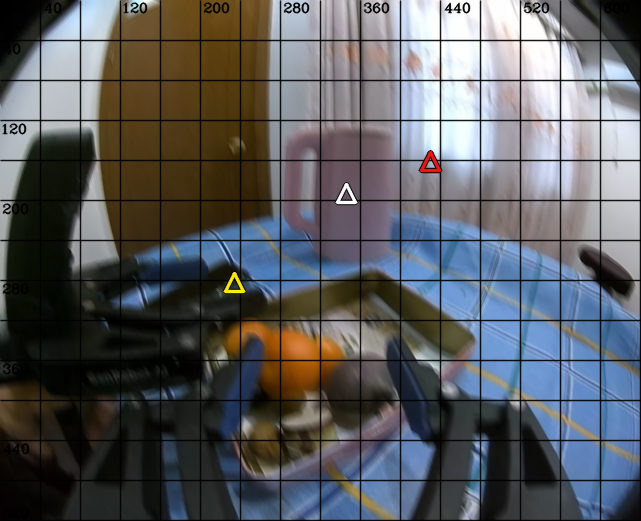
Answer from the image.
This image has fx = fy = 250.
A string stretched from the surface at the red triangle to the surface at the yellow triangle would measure one thousand thirty-one millimetres.
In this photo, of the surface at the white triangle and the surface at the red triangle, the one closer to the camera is the surface at the white triangle.
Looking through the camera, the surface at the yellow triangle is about three hundred twenty-two millimetres away.
